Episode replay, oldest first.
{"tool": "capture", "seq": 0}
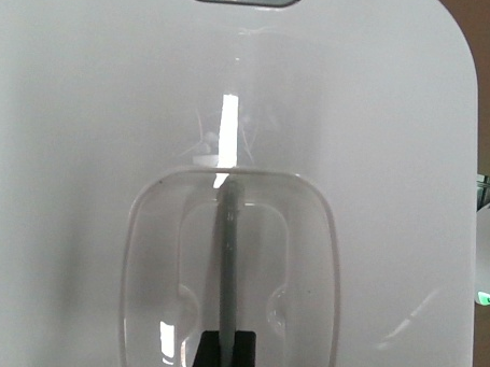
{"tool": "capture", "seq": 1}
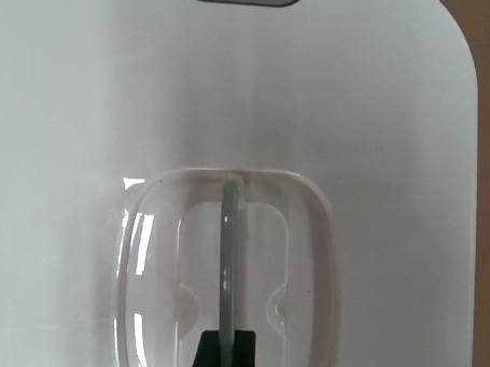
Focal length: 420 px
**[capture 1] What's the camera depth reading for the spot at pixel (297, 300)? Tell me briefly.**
Roughly 20.1 centimeters from the viewpoint.

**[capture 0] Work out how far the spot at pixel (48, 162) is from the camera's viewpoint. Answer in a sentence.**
I'd say 18.0 centimeters.

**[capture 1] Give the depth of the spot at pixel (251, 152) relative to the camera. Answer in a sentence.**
I'd say 20.0 centimeters.

